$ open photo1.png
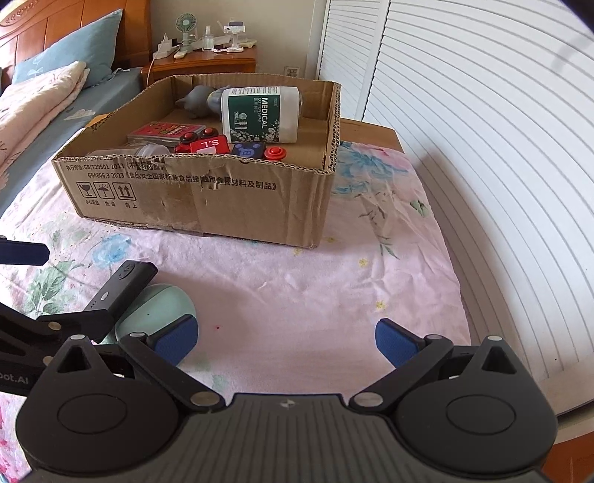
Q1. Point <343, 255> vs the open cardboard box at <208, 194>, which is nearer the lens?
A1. the open cardboard box at <208, 194>

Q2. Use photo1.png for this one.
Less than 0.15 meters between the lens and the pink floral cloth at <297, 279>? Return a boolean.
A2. false

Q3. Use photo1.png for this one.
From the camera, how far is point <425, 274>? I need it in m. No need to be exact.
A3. 0.21 meters

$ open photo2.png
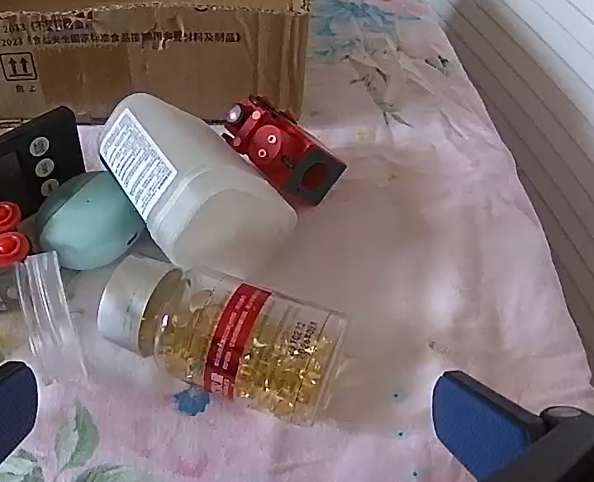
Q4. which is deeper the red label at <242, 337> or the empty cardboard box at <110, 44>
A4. the empty cardboard box

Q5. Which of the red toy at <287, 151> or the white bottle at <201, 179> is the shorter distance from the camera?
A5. the white bottle

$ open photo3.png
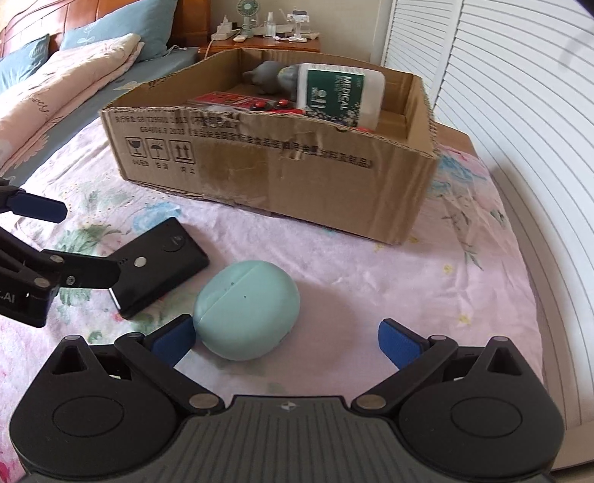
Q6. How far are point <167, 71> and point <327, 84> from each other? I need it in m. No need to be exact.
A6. 0.82 meters

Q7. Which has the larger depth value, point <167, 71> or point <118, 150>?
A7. point <167, 71>

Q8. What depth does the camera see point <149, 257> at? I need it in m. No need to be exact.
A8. 0.17 meters

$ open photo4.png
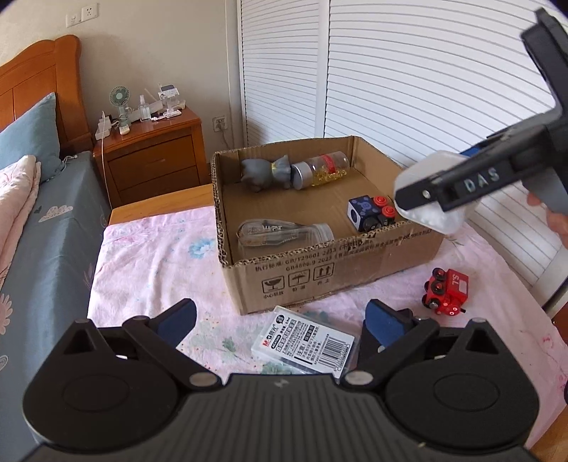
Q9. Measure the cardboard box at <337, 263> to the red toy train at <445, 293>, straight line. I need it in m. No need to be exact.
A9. 0.13 meters

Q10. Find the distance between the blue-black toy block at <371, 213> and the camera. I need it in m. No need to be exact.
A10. 0.31 meters

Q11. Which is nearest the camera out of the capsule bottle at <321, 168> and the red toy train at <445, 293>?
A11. the red toy train

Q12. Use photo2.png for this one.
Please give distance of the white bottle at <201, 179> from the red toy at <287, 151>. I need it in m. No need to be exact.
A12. 0.06 meters

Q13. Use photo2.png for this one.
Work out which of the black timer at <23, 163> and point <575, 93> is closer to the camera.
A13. the black timer at <23, 163>

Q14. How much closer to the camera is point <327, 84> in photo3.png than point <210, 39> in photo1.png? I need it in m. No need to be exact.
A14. 0.69 meters

